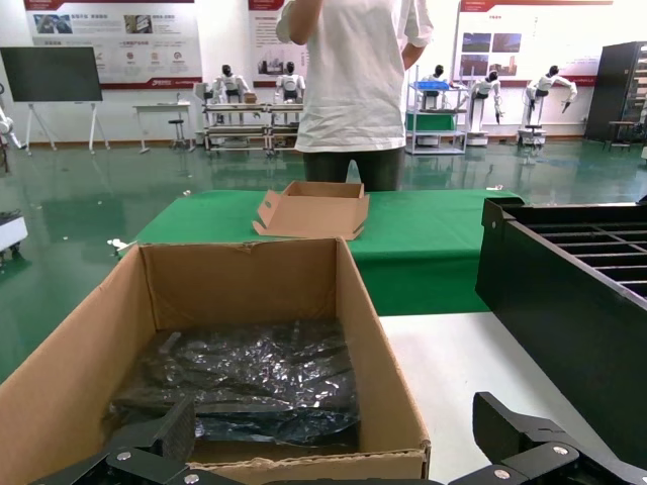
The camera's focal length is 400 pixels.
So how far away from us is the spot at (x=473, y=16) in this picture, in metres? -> 7.468 metres
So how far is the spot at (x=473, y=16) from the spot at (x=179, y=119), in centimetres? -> 607.1 centimetres
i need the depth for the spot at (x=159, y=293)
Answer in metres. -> 0.479 metres
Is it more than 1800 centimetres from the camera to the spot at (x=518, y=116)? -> no
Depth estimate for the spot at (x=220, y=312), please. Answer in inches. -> 19.5 inches
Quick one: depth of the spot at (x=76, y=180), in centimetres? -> 537.8 centimetres
